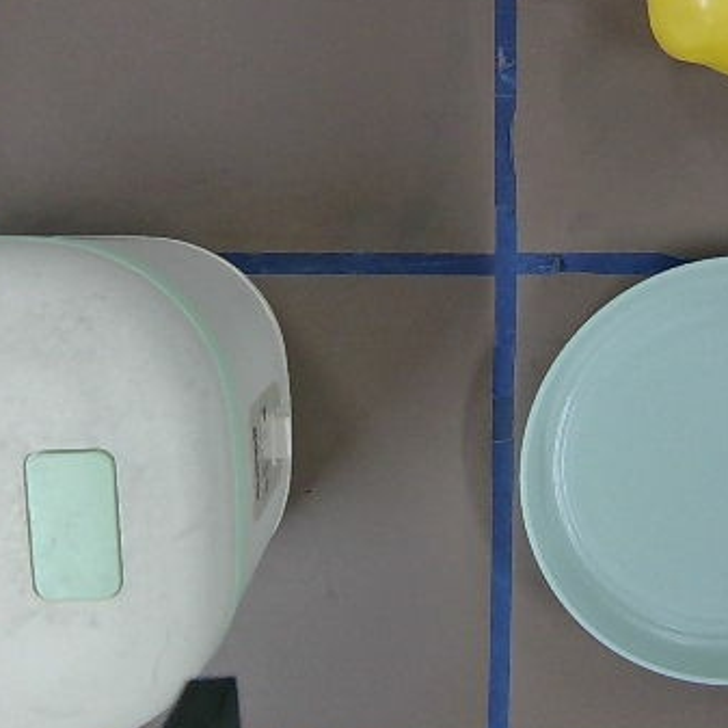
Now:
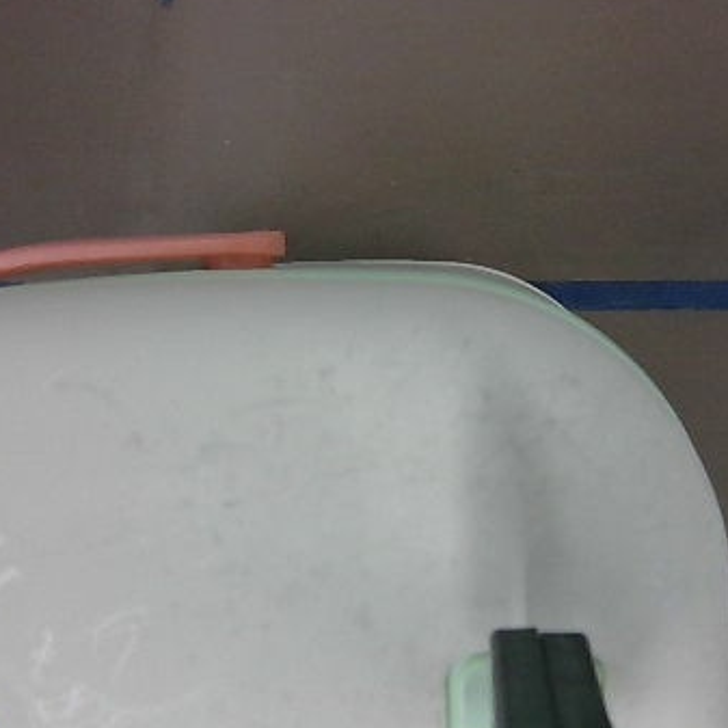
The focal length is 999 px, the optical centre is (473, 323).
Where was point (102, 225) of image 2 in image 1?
out of view
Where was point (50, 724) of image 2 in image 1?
out of view
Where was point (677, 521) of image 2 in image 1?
[162, 378]
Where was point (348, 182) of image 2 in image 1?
[101, 179]
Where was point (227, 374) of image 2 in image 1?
out of view
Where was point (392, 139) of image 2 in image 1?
[132, 147]
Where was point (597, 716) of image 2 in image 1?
on the gripper
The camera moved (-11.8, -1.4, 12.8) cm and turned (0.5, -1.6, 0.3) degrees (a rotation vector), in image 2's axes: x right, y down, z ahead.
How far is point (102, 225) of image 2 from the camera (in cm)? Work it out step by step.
In image 1: out of view, so can't triangulate
Depth by eye ≈ 34.4 cm
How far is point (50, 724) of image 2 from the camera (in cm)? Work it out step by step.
In image 1: out of view, so can't triangulate
Depth by eye ≈ 16.5 cm
